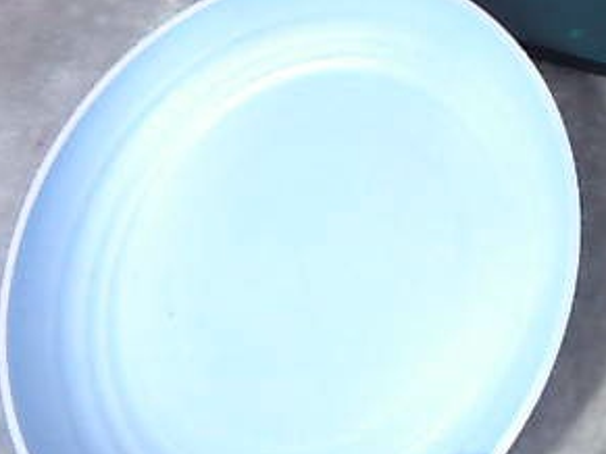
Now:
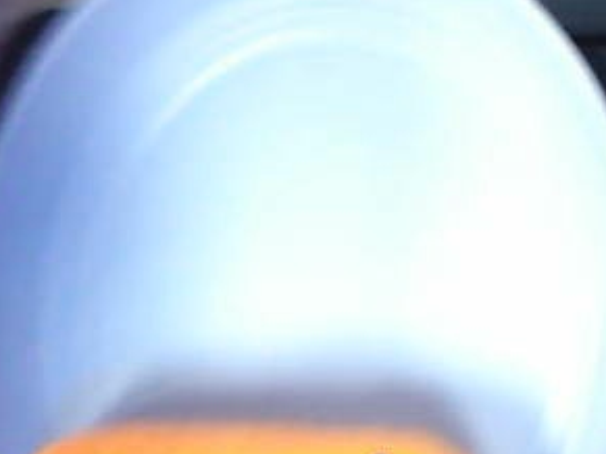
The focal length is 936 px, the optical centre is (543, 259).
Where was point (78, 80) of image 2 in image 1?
out of view
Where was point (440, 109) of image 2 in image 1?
out of view
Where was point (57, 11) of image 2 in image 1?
out of view
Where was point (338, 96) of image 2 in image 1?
out of view
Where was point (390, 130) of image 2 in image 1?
out of view
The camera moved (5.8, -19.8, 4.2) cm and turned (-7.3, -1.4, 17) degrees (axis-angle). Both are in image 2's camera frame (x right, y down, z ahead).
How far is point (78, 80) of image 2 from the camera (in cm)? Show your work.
In image 1: out of view, so can't triangulate
Depth ≈ 25.1 cm
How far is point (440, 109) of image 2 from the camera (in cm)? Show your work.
In image 1: out of view, so can't triangulate
Depth ≈ 22.4 cm
